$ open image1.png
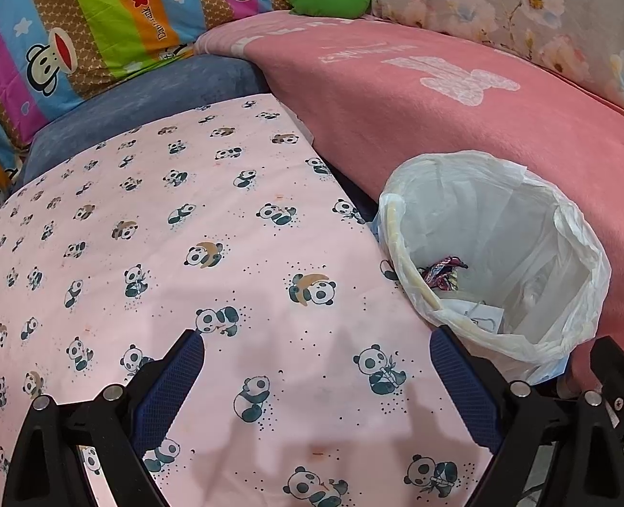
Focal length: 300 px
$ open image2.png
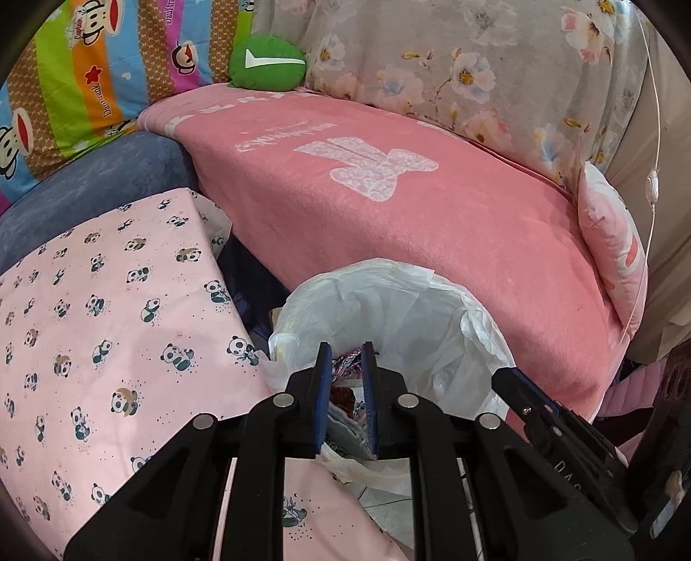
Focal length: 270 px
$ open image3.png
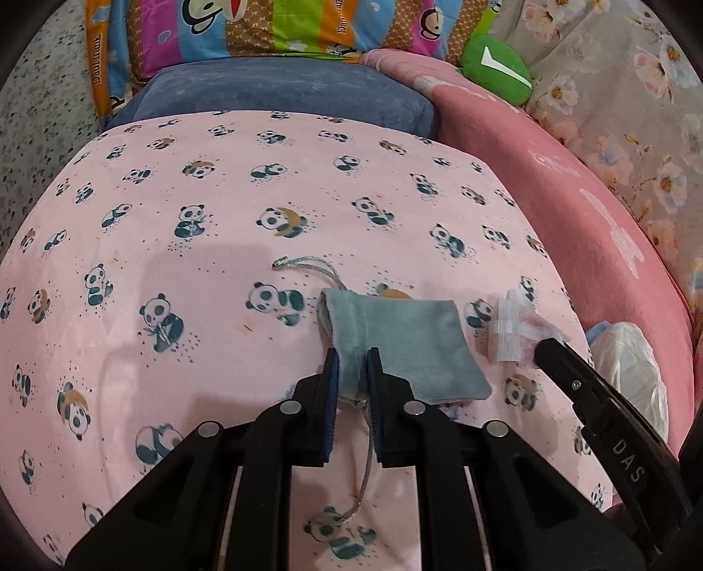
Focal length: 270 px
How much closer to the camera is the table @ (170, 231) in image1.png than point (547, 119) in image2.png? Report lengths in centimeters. 25.8
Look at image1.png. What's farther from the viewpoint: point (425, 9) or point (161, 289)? point (425, 9)
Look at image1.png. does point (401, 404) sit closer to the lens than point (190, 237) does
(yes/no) yes
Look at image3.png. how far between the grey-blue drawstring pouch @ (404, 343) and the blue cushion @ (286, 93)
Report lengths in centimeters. 50.5
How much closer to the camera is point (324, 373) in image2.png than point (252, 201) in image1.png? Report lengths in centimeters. 19.6
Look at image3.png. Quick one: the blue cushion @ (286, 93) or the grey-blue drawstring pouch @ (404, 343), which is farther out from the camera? blue cushion
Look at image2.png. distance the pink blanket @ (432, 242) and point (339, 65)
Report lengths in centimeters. 95.3
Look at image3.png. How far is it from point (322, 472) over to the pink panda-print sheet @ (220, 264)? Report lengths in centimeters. 13.8
